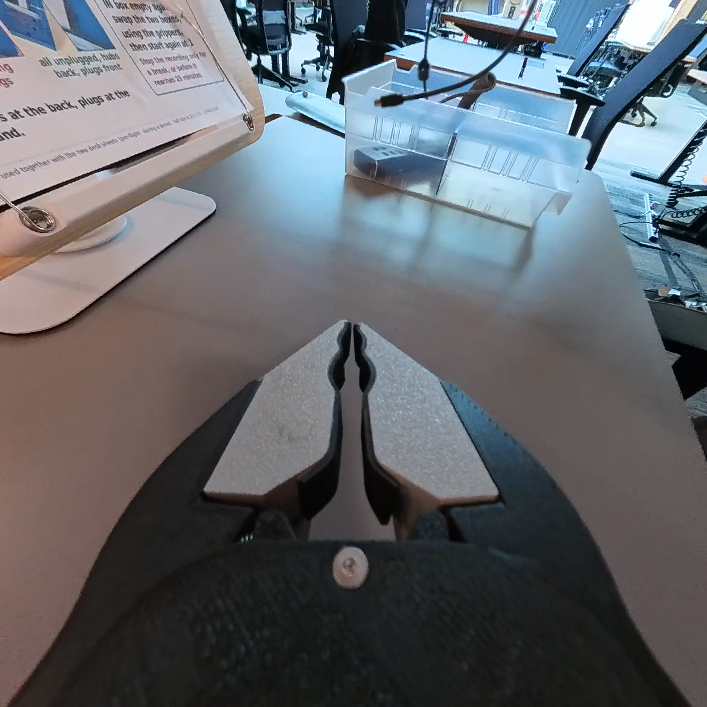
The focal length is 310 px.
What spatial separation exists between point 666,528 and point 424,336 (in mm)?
187

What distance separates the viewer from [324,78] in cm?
390.8

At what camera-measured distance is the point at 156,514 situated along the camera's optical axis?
6.1 centimetres

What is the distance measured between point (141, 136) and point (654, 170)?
4768 mm

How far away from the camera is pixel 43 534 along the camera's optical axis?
144 mm

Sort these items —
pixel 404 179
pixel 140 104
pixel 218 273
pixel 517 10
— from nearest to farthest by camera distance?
pixel 140 104
pixel 218 273
pixel 404 179
pixel 517 10

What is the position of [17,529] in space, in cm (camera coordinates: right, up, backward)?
(-15.7, -8.2, -14.4)

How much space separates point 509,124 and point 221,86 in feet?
0.94

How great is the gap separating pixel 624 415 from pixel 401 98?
373mm

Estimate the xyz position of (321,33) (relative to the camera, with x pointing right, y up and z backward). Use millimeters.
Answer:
(-382, 3760, -3613)

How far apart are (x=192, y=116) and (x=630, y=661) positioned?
1.082ft

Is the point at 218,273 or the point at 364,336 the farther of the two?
the point at 218,273

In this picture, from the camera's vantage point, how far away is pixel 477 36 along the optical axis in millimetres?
2072

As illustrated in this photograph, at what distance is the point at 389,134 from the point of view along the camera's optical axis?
380mm

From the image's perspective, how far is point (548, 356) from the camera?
260 mm

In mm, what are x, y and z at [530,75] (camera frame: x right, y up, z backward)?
(831, 1305, -1449)

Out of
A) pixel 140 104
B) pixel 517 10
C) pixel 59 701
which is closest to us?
pixel 59 701

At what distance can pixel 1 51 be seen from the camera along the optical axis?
0.482ft

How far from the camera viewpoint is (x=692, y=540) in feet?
0.58

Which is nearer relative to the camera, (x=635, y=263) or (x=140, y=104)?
(x=140, y=104)

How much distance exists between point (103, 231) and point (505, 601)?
1.210 feet

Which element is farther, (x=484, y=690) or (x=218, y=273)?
(x=218, y=273)

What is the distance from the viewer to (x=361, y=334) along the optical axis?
121 millimetres
